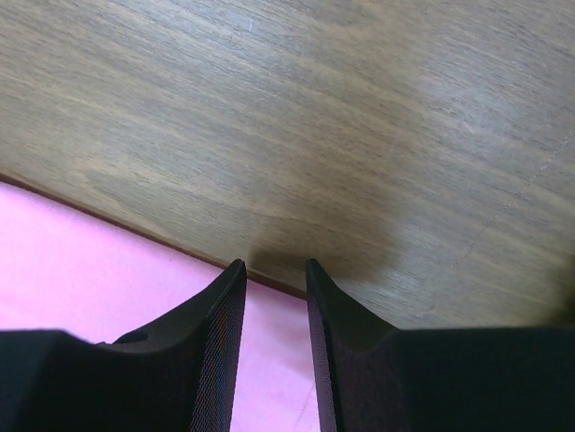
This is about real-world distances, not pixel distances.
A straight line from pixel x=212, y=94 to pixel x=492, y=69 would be 9.3 centimetres long.
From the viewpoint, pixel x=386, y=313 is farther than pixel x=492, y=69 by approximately 4.0 centimetres.
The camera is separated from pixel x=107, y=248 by 16.8 centimetres.
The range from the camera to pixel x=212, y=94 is 13.4 centimetres.
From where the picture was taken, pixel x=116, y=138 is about 14.8 centimetres away.
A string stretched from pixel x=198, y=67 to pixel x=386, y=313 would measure 12.1 centimetres.
